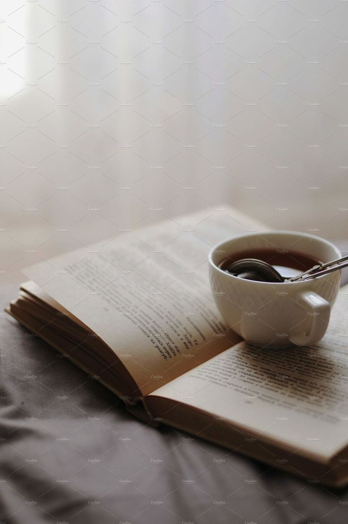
- distance from camera to the cup rim: 57.5 centimeters.
- the teacup handle at (317, 320) z distance from camera: 50.8 centimeters.
- the white ceramic cup camera depth: 51.0 centimeters.
- farther one between the point at (129, 436) and the point at (158, 310): The point at (158, 310).
- the point at (158, 310) ↔ the teacup handle at (317, 320) distance: 12.0 centimeters.
